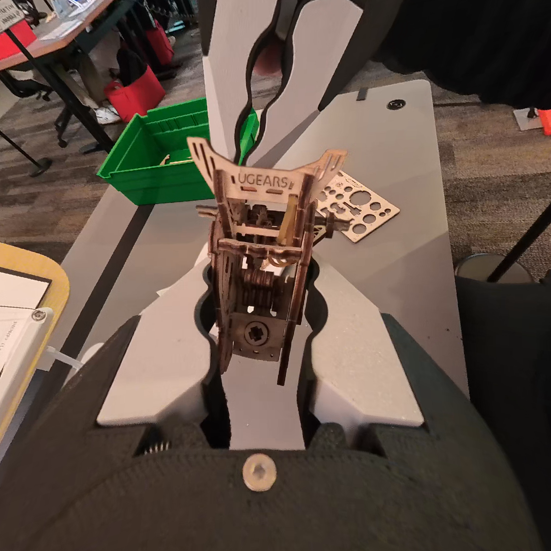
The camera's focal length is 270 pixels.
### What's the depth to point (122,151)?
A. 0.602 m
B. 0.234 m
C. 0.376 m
A

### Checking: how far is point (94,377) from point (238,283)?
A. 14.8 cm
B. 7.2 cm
B

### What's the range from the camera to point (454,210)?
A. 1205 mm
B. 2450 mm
A

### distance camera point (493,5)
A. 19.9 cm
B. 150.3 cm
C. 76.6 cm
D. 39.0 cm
A

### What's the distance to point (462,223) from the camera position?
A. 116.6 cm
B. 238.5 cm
A

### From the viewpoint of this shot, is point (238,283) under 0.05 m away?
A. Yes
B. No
B

